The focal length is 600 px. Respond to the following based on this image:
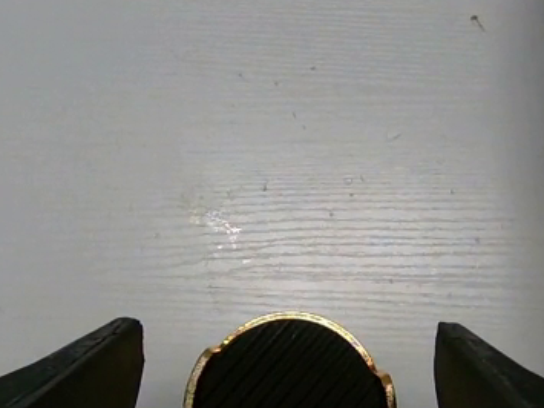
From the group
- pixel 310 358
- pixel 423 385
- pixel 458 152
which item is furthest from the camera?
pixel 458 152

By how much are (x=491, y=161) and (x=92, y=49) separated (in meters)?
0.211

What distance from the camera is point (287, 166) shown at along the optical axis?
0.305m

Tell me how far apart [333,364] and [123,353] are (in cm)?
4.8

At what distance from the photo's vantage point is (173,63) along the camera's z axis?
1.045 feet

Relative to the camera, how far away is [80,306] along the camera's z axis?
295 mm

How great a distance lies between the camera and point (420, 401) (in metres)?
0.277

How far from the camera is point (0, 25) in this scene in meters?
0.327

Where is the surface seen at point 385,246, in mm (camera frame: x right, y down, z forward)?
(56, 21, 294)

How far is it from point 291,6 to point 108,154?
0.396ft

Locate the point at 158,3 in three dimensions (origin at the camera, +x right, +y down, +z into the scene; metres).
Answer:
(-0.058, -0.102, 0.326)

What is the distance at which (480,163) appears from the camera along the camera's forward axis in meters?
0.300

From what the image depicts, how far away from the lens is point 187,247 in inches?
11.74

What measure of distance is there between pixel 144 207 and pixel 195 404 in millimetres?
194

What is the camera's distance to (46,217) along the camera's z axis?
30.5 centimetres

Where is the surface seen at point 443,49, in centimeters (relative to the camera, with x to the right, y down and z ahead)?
(8.9, -7.9, 31.4)

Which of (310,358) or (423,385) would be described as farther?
(423,385)

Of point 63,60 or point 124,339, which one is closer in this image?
point 124,339

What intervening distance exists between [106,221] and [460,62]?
0.645 ft

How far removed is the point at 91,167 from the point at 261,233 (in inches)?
3.61

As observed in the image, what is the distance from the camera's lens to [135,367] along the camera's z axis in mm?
144

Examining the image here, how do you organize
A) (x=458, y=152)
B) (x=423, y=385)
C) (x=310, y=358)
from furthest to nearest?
(x=458, y=152) → (x=423, y=385) → (x=310, y=358)

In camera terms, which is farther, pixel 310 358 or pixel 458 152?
pixel 458 152
